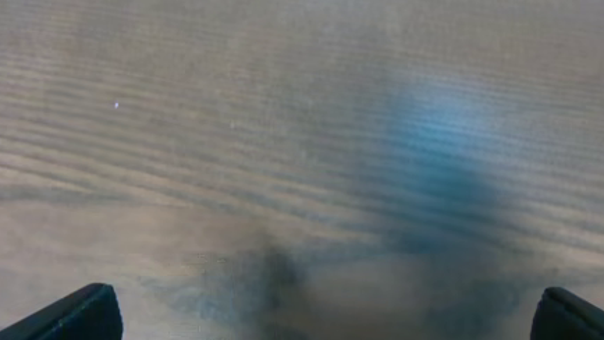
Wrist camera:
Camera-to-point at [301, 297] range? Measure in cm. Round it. 19 cm
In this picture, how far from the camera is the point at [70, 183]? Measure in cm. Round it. 22 cm
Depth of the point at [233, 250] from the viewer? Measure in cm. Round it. 20 cm
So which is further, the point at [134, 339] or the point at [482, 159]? the point at [482, 159]
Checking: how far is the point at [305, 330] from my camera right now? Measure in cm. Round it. 19 cm
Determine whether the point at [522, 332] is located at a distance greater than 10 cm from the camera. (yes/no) yes
